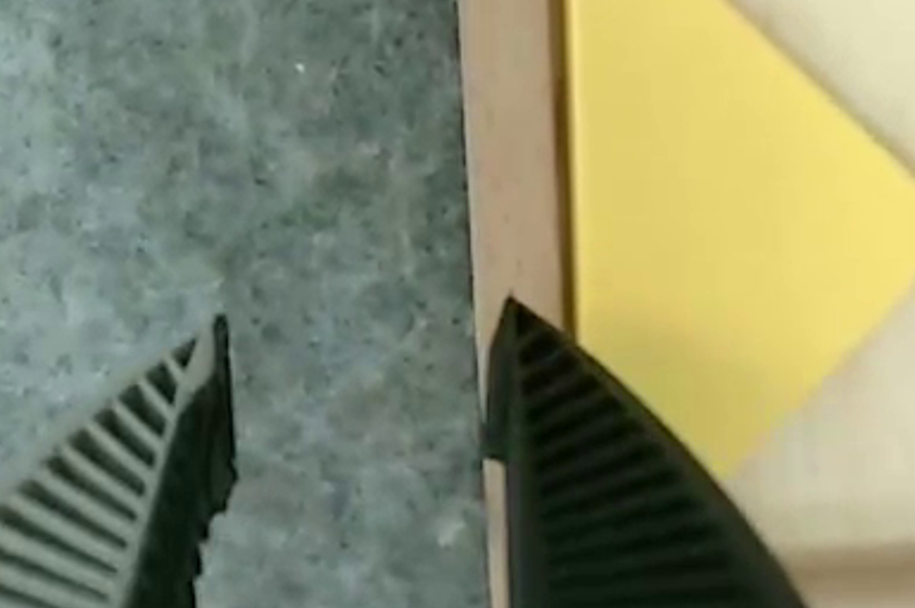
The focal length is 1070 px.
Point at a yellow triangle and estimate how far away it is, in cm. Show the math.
Position in the image: (745, 231)
Edges: (571, 252), (768, 46)
Span in pixels = sqrt((768 - 571)**2 + (252 - 46)**2) = 285 px
True span ~ 3.5 cm
Distance = focal length * true span / span in pixels = 1070 * 3.5 / 285 = 13.1 cm
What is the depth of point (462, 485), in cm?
14.9
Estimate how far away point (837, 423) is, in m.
0.146
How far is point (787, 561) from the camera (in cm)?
14.8
